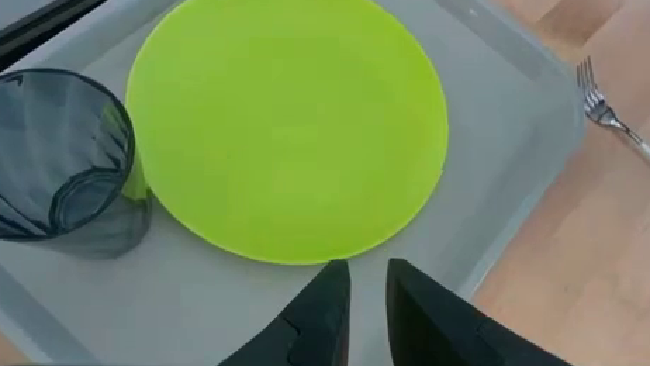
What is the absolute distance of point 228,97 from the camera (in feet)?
1.20

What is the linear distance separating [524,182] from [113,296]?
33.6 centimetres

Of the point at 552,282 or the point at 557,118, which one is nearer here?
the point at 552,282

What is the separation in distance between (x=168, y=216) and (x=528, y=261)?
0.941 ft

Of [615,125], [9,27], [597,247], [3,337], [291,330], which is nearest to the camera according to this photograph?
[291,330]

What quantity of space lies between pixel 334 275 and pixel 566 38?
476 millimetres

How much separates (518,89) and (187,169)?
310 millimetres

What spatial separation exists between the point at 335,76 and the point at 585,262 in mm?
263

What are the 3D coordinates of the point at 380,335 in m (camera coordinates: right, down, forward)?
(0.040, 0.111, 0.327)

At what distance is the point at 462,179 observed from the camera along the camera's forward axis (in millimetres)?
386

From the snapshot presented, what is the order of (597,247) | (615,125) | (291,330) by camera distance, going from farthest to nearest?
(615,125) > (597,247) > (291,330)

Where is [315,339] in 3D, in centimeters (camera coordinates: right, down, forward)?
(-0.1, 2.3, 6.6)

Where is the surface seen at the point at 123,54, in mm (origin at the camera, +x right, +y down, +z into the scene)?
(-162, -103, 368)

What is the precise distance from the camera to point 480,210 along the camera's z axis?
37.9cm

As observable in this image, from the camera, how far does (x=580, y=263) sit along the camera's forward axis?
37.9 cm

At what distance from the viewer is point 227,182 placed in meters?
0.34

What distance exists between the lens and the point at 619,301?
1.227 ft

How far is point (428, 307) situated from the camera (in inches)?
3.08

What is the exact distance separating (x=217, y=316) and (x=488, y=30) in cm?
35.7

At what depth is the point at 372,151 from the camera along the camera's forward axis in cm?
37.2

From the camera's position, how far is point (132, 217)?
267mm

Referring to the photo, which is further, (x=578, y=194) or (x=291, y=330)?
(x=578, y=194)

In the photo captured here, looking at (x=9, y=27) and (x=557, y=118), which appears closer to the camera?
(x=9, y=27)
